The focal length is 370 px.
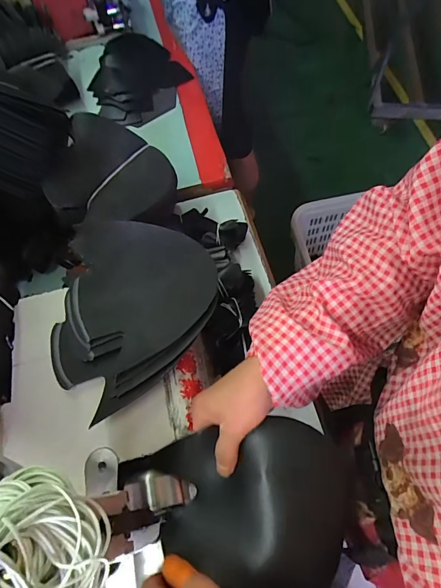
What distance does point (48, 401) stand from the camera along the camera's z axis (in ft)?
1.343

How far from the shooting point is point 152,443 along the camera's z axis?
38.0 cm

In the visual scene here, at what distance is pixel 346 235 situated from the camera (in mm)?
367

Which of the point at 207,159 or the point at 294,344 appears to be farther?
the point at 207,159

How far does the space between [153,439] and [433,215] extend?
1.098 feet

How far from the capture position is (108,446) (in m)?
0.383

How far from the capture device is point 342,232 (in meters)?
0.376

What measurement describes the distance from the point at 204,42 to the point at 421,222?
740 millimetres

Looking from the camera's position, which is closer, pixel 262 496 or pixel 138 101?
pixel 262 496

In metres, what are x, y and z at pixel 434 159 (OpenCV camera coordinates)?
(0.169, -0.106, 0.290)

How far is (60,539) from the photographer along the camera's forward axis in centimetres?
18.8

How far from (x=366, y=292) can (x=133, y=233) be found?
0.278m

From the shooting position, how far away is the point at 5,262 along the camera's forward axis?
0.609 meters

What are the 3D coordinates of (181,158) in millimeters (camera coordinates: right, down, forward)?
(-75, -262, 712)

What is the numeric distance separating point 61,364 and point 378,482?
1.154 ft

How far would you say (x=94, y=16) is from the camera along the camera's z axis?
844 millimetres

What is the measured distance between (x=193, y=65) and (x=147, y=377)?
2.473 ft

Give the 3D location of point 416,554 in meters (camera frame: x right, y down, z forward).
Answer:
(0.149, 0.198, 0.279)

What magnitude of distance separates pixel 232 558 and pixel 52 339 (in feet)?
0.983

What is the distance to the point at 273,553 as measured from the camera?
322mm

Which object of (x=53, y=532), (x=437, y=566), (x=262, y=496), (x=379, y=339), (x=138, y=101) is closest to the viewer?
(x=53, y=532)

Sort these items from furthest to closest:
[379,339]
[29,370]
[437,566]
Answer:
[29,370] > [379,339] > [437,566]

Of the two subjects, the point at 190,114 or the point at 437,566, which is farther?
the point at 190,114
